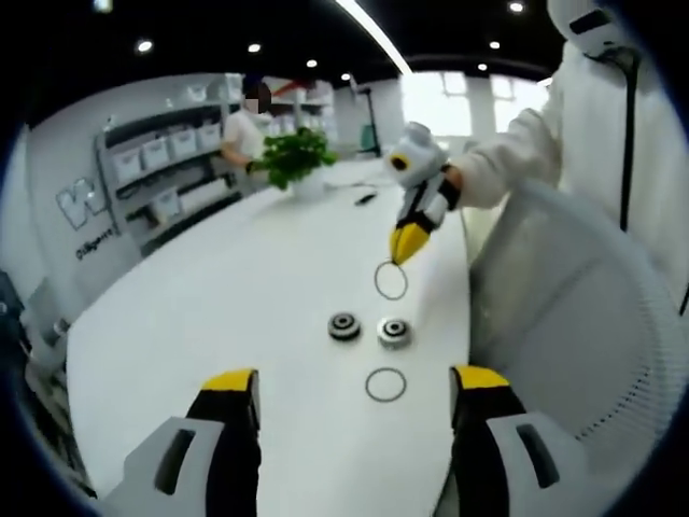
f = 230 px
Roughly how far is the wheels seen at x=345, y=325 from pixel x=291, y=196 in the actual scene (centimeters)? around 93.0 centimeters
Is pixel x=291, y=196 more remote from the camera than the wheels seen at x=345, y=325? yes
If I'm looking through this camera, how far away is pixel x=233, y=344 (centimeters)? around 29.7 centimeters
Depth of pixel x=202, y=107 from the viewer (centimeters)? around 158.1 centimeters
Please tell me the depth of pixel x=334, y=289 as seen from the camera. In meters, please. around 0.385 meters
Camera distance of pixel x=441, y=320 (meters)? around 0.288 meters
